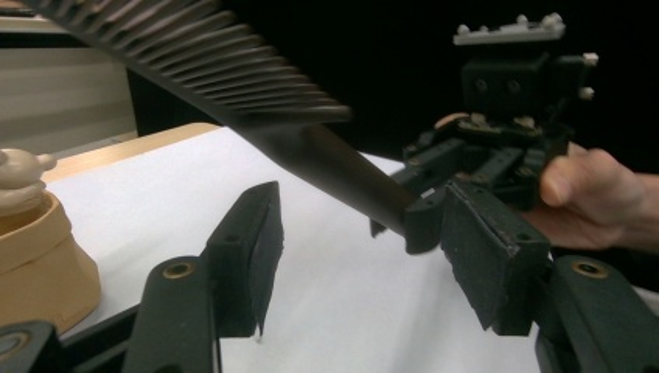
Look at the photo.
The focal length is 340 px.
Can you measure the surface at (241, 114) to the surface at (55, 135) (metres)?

1.673 m

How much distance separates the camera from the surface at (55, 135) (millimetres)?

1346 mm

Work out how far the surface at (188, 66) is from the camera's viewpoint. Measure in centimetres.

7.4 cm

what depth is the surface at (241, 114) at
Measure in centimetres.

8.4 cm

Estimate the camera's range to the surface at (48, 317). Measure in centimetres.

19.1 cm

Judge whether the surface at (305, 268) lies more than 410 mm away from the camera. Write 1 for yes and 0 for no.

0

